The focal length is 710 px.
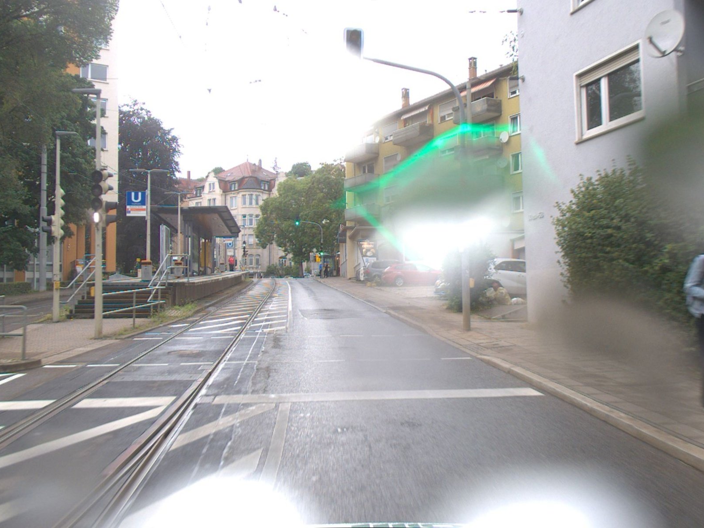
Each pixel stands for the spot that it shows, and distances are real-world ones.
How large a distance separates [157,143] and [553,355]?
75168 millimetres

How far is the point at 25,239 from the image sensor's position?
41894mm

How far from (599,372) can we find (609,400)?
1.99 meters

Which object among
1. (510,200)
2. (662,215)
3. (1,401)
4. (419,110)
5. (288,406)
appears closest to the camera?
(288,406)

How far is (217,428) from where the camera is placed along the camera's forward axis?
6.69 m

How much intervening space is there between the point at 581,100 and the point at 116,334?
37.3 feet

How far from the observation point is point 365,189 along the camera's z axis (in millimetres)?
68598

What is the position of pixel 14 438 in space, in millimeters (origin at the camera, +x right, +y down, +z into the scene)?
(-3069, 1508, 6555)

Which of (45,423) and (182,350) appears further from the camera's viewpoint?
(182,350)

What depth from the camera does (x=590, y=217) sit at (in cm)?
1154

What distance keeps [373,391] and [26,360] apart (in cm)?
570

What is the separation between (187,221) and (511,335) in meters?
28.0

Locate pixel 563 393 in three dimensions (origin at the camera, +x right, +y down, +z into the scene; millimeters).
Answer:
(2440, 1422, 8150)

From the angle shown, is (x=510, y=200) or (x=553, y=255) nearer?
(x=553, y=255)

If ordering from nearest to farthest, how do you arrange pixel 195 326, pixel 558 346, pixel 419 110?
pixel 558 346
pixel 195 326
pixel 419 110

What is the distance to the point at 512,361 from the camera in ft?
33.9

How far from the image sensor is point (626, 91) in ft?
57.2

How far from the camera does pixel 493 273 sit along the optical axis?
24082 millimetres

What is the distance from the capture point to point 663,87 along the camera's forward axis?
12.9m

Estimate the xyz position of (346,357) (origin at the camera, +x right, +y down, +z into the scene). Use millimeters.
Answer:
(-91, 1448, 11505)

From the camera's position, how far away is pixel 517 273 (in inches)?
953

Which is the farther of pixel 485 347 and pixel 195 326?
pixel 195 326

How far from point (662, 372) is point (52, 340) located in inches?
465
